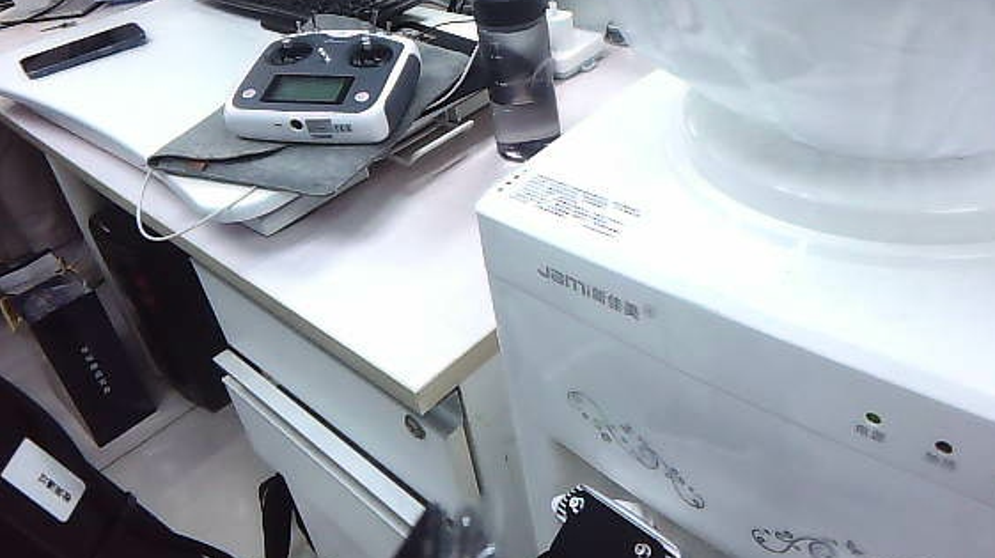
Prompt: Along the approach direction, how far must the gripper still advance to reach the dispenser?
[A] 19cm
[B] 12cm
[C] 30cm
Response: [A] 19cm

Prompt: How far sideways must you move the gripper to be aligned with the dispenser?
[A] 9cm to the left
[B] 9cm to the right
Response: [B] 9cm to the right

